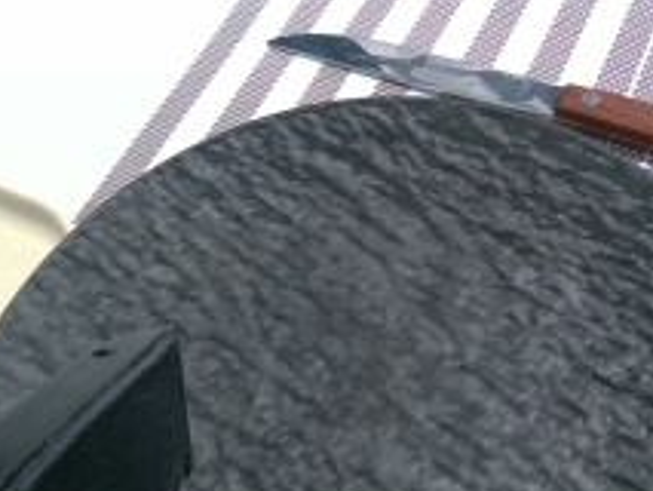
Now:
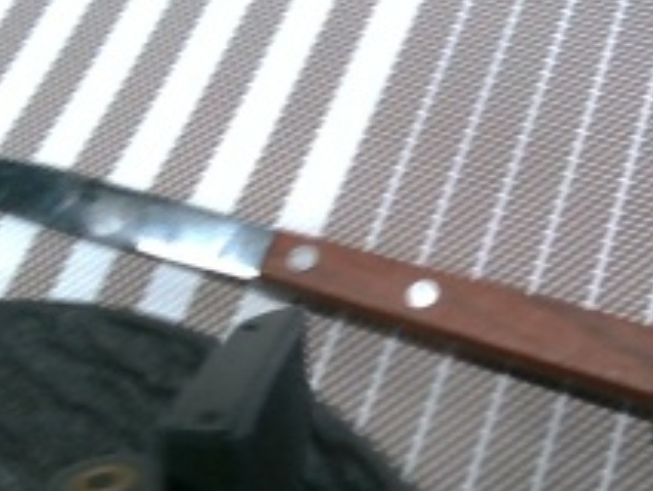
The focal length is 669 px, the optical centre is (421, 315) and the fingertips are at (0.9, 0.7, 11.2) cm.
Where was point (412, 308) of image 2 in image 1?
out of view
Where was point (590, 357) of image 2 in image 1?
out of view
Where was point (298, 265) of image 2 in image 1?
[588, 103]
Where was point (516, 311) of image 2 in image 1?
out of view
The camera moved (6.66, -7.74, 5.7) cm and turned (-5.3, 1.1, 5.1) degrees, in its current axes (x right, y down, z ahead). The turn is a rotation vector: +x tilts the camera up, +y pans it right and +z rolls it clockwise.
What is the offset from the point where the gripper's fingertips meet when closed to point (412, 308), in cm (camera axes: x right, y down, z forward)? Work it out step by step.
Match in image 1: out of view, so can't triangulate
Estimated depth: about 13.6 cm
Right of the camera = (x - centre x) * depth / focal length = (412 - 421) * 13.6 / 669 = -0.2 cm
Down from the camera = (y - centre y) * depth / focal length = (308 - 315) * 13.6 / 669 = -0.1 cm
Offset = (right, down, depth) - fingertips = (-0.2, -0.1, 13.6) - (0.9, 0.7, 11.2) = (-1.1, -0.8, 2.4) cm
Would the fingertips close on that exact spot? no
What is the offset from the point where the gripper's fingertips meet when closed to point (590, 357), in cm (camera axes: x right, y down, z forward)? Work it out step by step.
Match in image 1: out of view, so can't triangulate
Estimated depth: about 13.0 cm
Right of the camera = (x - centre x) * depth / focal length = (590 - 421) * 13.0 / 669 = 3.3 cm
Down from the camera = (y - centre y) * depth / focal length = (357 - 315) * 13.0 / 669 = 0.8 cm
Offset = (right, down, depth) - fingertips = (3.3, 0.8, 13.0) - (0.9, 0.7, 11.2) = (2.4, 0.1, 1.8) cm
Would the fingertips close on that exact spot? no
